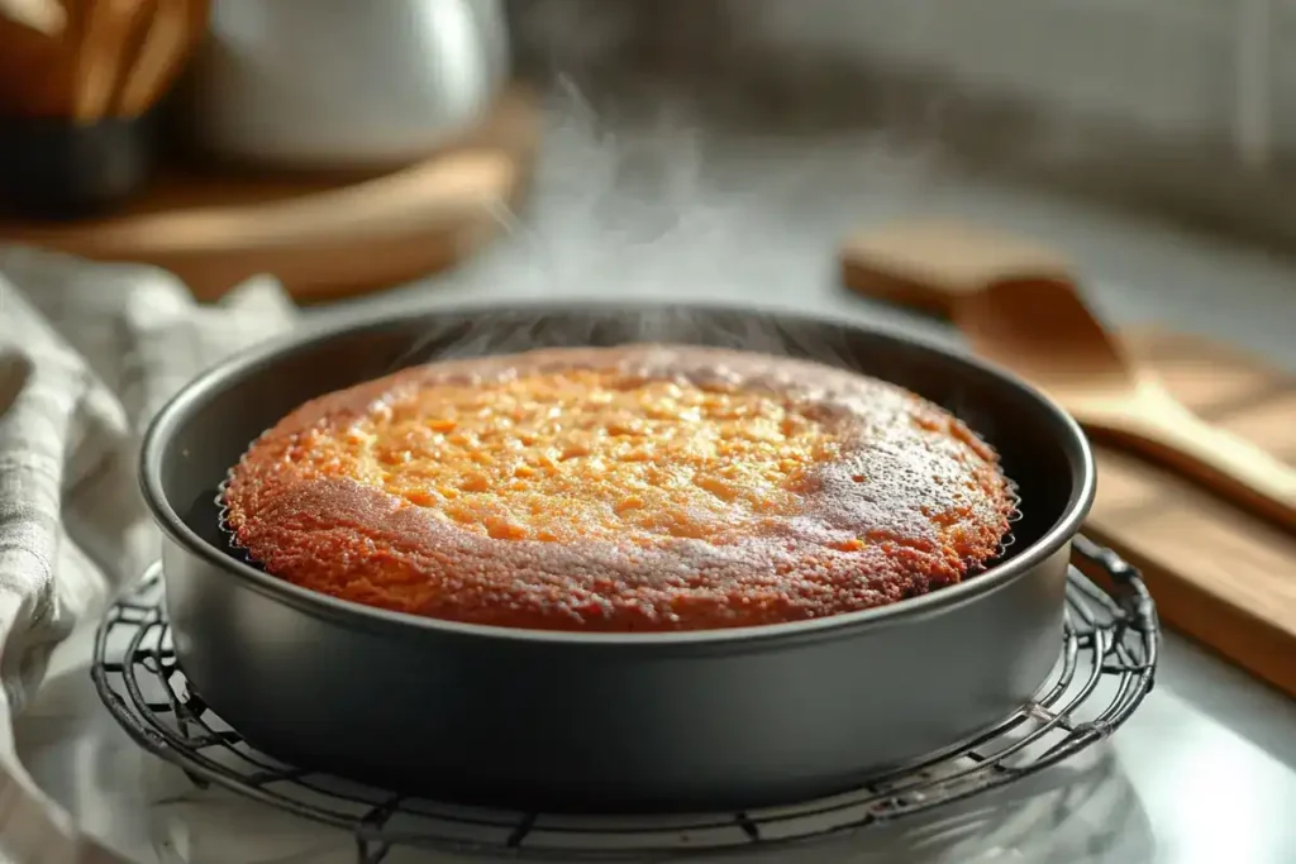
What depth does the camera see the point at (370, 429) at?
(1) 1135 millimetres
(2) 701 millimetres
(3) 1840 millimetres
(2)
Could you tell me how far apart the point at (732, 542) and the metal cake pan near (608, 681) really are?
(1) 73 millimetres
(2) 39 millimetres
(1)
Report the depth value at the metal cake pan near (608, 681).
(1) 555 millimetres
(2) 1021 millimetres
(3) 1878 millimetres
(1)
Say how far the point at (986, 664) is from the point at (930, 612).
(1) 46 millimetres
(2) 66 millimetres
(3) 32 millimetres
(3)
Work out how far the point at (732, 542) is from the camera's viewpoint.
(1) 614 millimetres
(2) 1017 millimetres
(1)
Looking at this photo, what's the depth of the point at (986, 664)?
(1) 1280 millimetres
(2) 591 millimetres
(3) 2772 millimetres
(2)
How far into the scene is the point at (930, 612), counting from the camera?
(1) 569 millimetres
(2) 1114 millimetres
(1)
